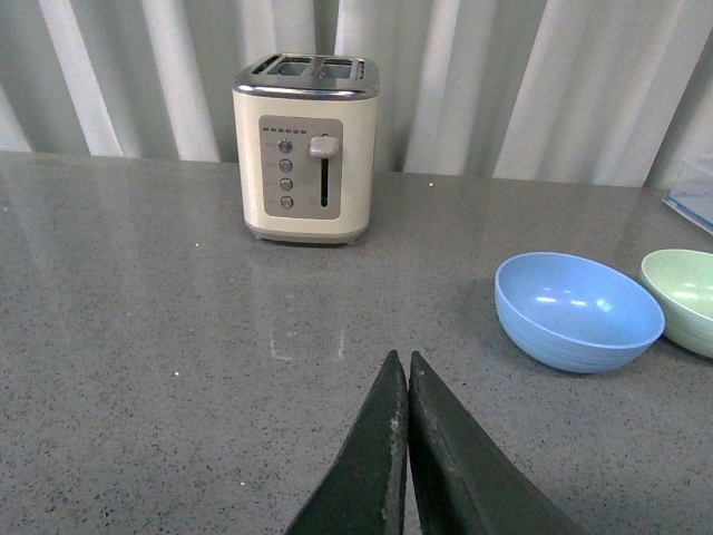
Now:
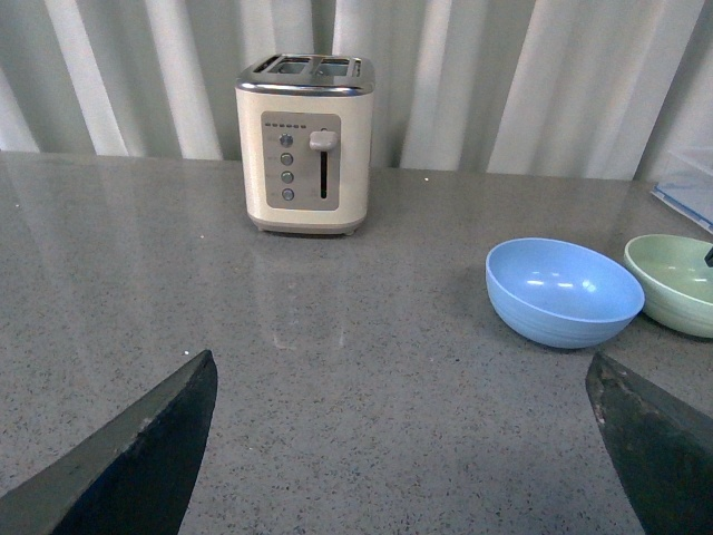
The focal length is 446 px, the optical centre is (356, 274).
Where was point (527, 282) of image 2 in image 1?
[537, 299]
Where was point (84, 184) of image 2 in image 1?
[76, 186]
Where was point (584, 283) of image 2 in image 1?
[598, 302]
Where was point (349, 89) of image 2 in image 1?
[352, 93]
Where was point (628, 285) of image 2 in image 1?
[646, 306]
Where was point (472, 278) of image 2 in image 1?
[479, 292]
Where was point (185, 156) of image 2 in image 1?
[181, 158]
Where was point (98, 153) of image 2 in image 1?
[92, 153]
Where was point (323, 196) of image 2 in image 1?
[324, 204]
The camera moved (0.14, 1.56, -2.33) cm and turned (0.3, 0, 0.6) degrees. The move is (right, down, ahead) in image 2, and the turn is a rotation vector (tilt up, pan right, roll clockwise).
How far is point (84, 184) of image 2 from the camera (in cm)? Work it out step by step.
In image 1: (76, 186)
Lens distortion: small
Without the rotation = (76, 186) rotated by (-0.3, 0, -0.6) degrees = (75, 191)
Disparity in x = 75 - 84 = -9 px, too small to triangulate
Depth by eye ≈ 68.7 cm
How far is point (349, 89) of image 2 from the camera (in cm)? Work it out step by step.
In image 1: (352, 93)
Lens distortion: small
Without the rotation = (352, 93) rotated by (-0.3, 0, -0.6) degrees = (350, 96)
Disparity in y = 96 - 89 = 7 px, too small to triangulate
Depth by eye ≈ 45.1 cm
